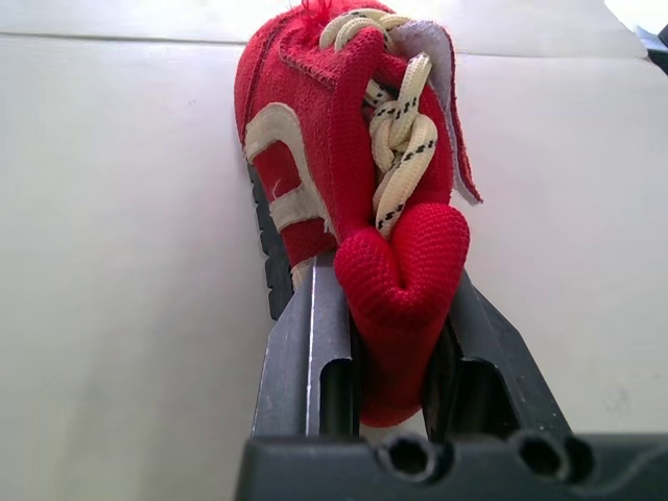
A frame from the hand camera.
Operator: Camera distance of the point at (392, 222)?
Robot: 7.1 centimetres.
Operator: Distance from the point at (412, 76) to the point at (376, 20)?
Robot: 2.5 centimetres.
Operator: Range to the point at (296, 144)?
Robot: 9.7 centimetres.
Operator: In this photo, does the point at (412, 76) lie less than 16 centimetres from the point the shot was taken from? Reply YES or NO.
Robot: YES.
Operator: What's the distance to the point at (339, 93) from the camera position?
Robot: 7.6 centimetres.
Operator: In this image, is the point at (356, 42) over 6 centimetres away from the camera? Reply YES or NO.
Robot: YES.
